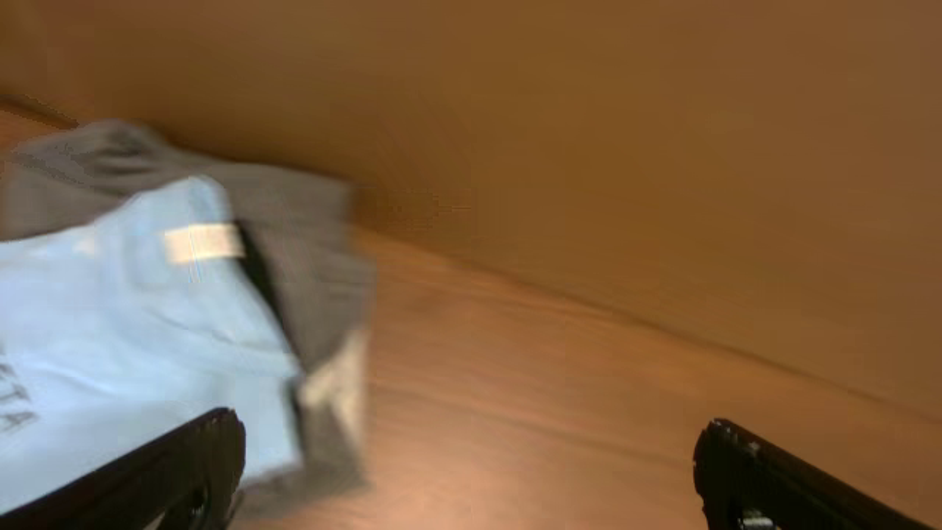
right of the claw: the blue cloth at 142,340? no
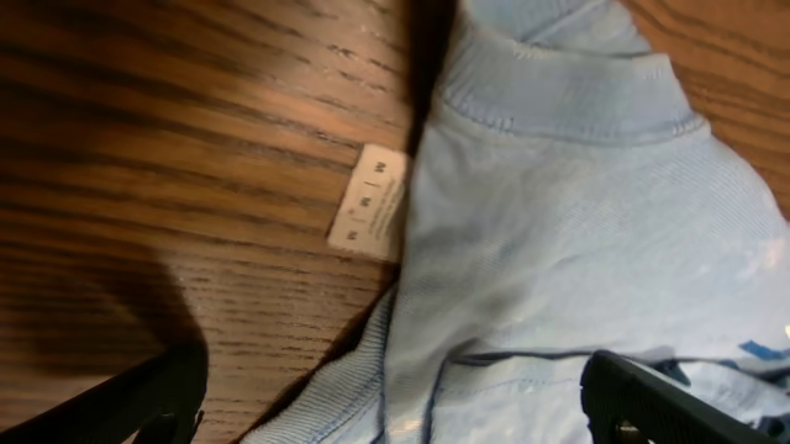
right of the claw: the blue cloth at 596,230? yes
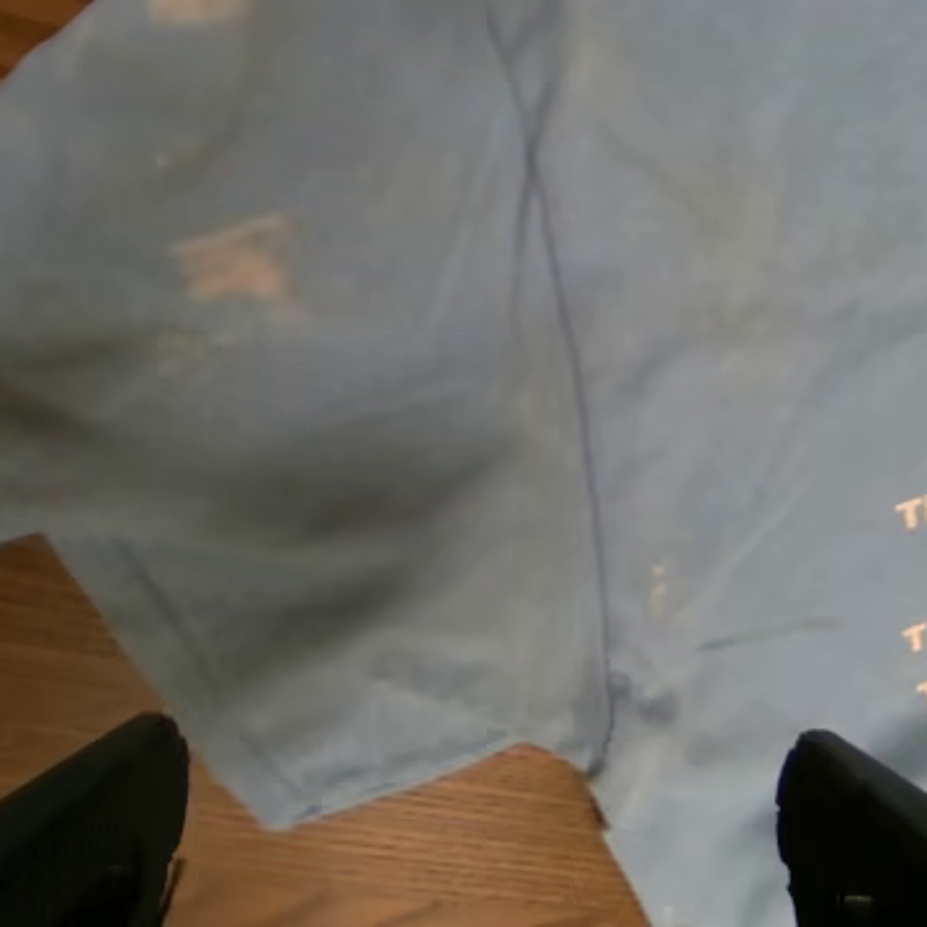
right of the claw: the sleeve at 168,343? no
